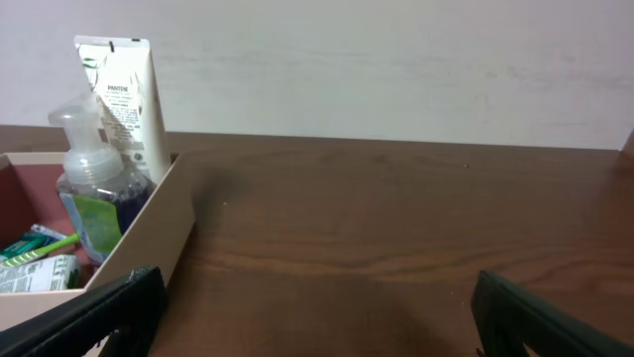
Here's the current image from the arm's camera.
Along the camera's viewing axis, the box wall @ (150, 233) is 11 in out.
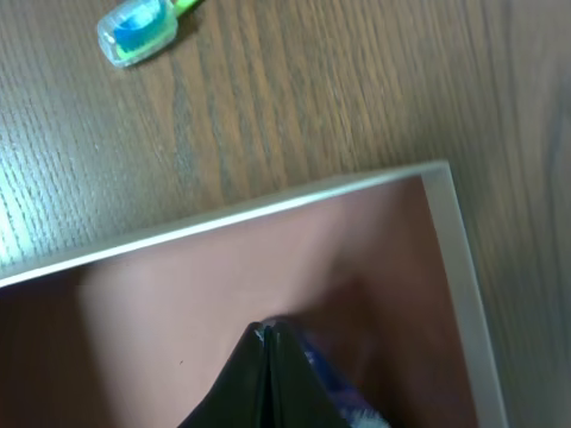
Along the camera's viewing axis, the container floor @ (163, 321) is 8 in out.
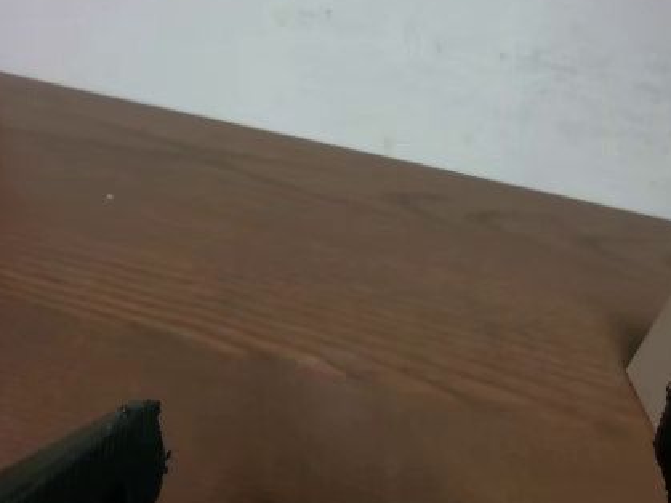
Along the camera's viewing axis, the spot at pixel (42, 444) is 11 in out.
